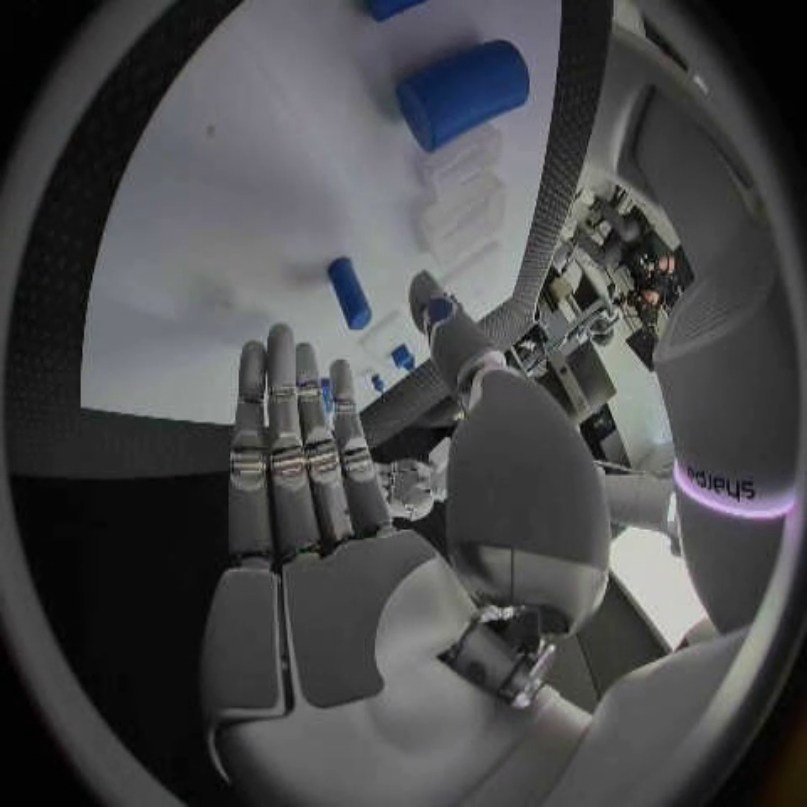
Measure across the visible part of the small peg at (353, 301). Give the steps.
Physical span ≈ 4.3 cm
Opposite edges: (336, 258), (363, 327)
Span in pixels = √((363 - 336)² + (327 - 258)²) = 74 px
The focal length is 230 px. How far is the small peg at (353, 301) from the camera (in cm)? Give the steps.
Distance from the camera = focal length × physical span / span in pixels = 230 × 4.3 / 74 = 13.4 cm
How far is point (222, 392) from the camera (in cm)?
17.0
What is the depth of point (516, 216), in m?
0.19
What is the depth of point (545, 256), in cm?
29.6
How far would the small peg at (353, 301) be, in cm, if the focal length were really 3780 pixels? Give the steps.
Distance from the camera = focal length × physical span / span in pixels = 3780 × 4.3 / 74 = 219.6 cm
